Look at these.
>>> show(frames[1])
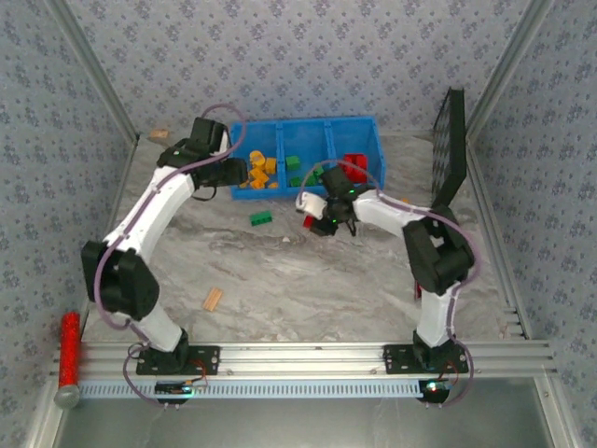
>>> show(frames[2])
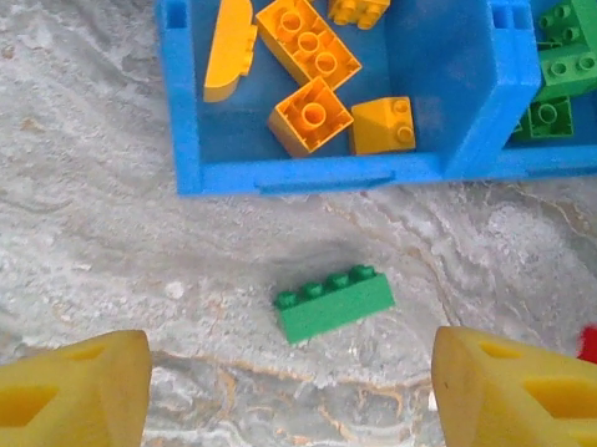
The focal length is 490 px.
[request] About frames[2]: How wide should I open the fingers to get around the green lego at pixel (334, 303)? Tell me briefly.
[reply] The green lego at pixel (334, 303) is approximately 2.8 cm in width.
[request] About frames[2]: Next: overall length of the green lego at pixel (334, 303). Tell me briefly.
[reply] The longest visible dimension of the green lego at pixel (334, 303) is 6.4 cm.
